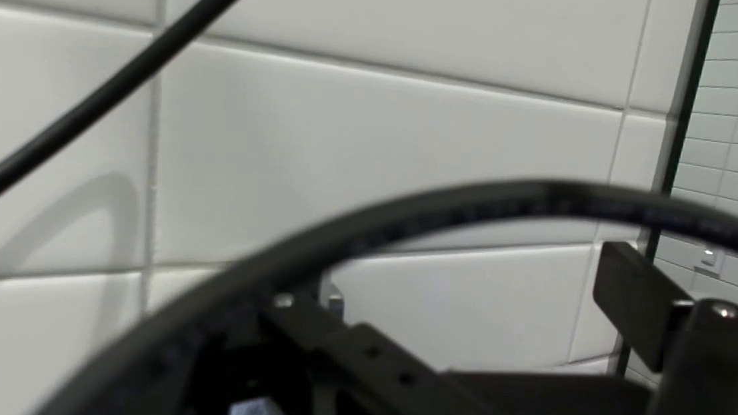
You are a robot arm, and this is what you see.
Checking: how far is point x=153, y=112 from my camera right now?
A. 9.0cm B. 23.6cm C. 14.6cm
C. 14.6cm
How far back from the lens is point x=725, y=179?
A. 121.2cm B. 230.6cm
A. 121.2cm
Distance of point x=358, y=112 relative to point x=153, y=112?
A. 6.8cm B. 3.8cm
A. 6.8cm
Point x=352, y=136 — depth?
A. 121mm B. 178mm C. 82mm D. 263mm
B. 178mm
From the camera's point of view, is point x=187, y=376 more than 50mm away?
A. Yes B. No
A. Yes
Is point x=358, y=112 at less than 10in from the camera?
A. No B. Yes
B. Yes
